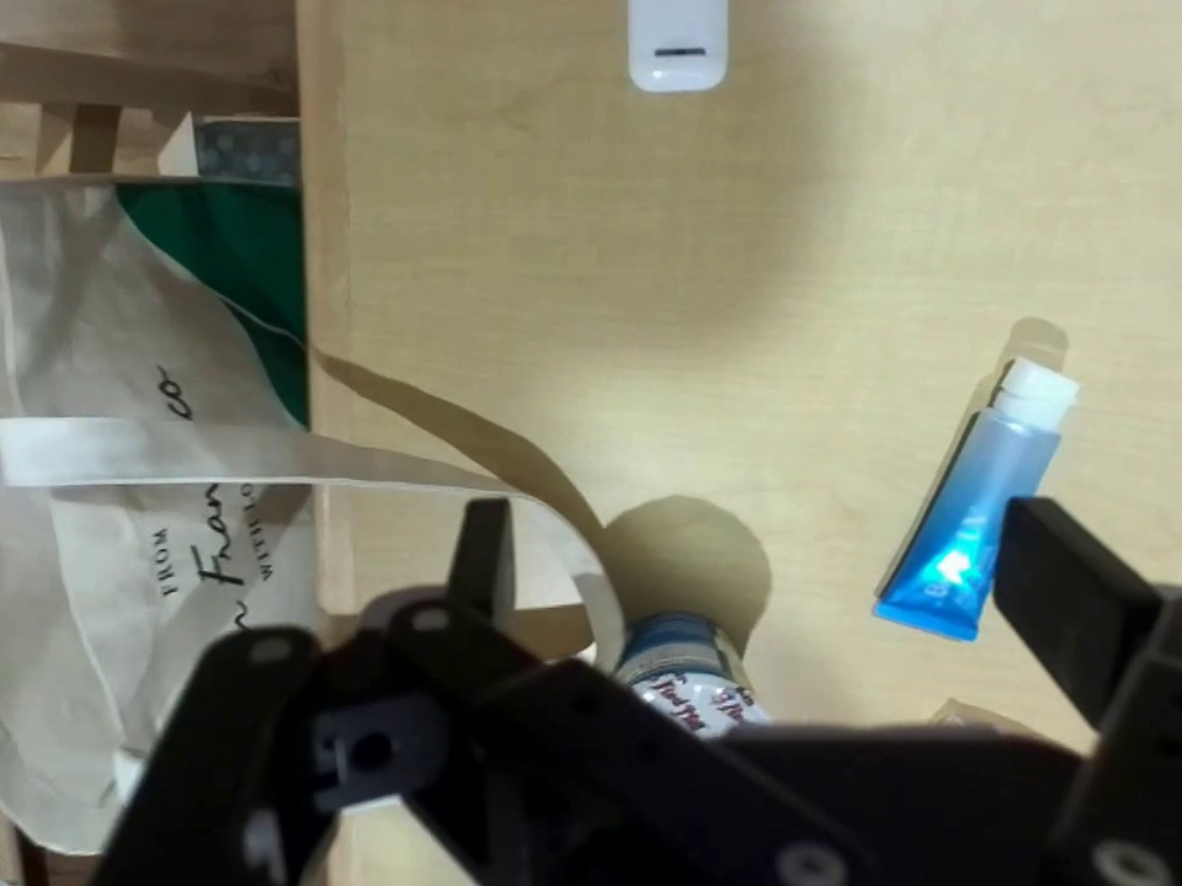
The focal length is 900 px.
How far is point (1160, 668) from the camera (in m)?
0.099
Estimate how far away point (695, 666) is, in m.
0.439
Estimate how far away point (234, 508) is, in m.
0.545
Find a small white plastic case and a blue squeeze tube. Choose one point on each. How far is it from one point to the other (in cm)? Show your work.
Small white plastic case: at (661, 41), depth ≈ 38.9 cm
Blue squeeze tube: at (940, 586), depth ≈ 47.6 cm
Gap across the image ≈ 29.2 cm
Depth gap = 47.6 − 38.9 = 8.7 cm
Distance = √(gap across the image² + depth gap²) = √(29.2² + 8.7²) = 30.5 cm
